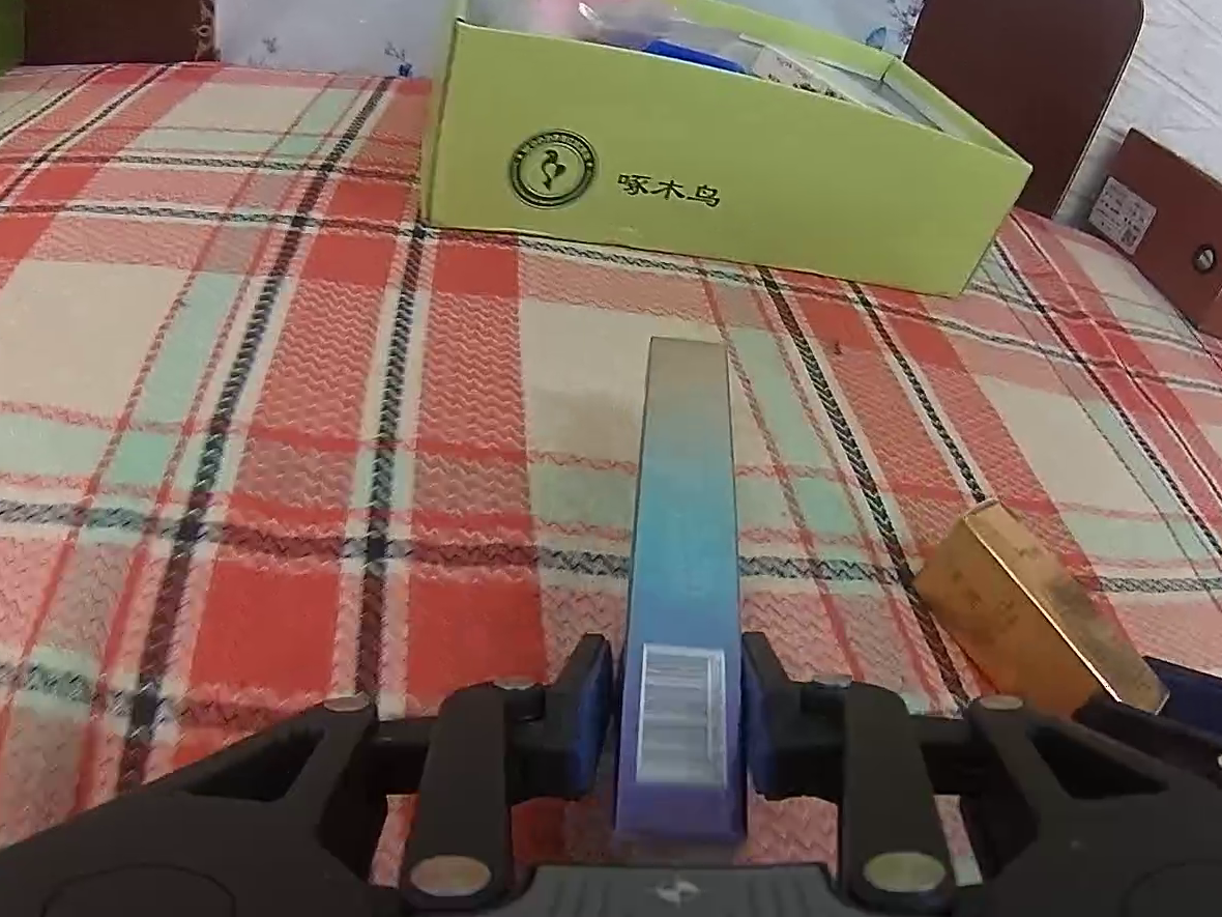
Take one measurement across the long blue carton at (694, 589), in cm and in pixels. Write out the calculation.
Real size ≈ 1.8 cm
Opposite edges: (630, 587), (739, 591)
Size in pixels = sqrt((739 - 630)^2 + (591 - 587)^2) = 109 px
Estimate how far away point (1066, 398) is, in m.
0.351
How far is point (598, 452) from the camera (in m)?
0.225
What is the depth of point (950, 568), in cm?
20.6
